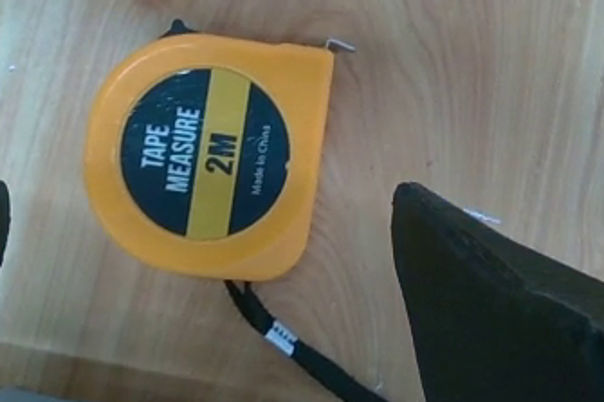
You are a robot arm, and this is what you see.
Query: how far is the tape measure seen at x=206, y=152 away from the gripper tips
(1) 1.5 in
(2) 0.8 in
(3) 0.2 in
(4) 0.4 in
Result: 2
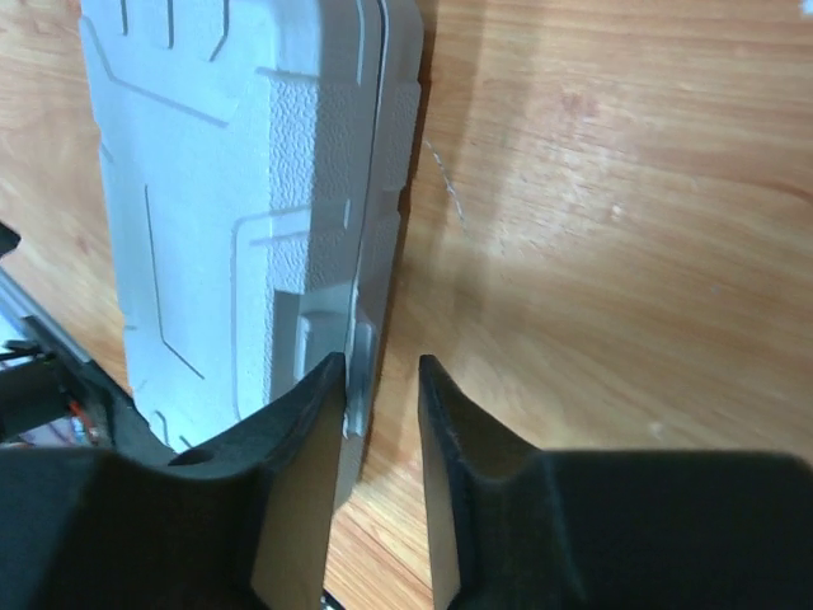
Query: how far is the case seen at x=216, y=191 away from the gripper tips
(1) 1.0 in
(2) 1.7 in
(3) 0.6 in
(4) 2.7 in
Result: 4
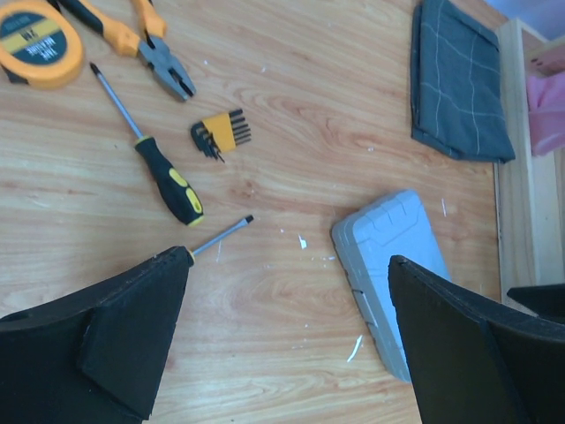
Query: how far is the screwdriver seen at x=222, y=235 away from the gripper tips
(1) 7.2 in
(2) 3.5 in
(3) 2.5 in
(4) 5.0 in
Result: 1
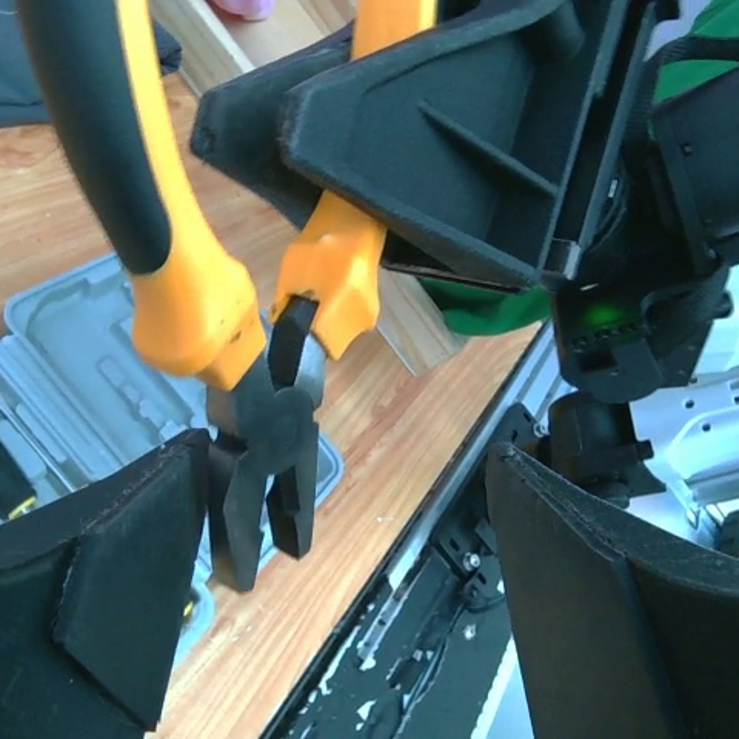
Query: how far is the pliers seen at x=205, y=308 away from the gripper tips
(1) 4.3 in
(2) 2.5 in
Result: 2
